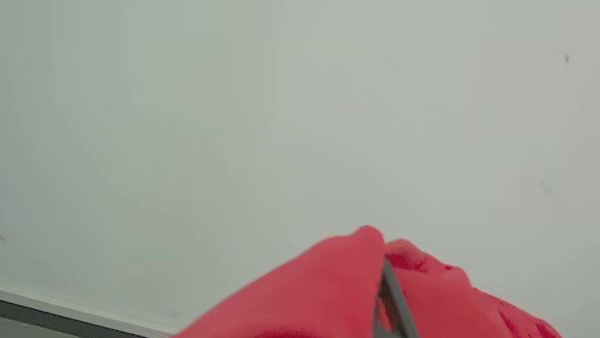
please estimate depth for the surface at column 90, row 63
In cm, please.
Answer:
Roughly 76.7 cm.
Do you think the surface at column 596, row 60 or the surface at column 229, row 106 is closer to the camera?
Answer:
The surface at column 596, row 60.
what depth is the surface at column 45, row 181 at
In cm, please.
Answer:
Roughly 85.9 cm.
Which is farther from the spot the photo was taken from, the surface at column 83, row 289 or the surface at column 123, row 90?
Answer:
The surface at column 83, row 289.
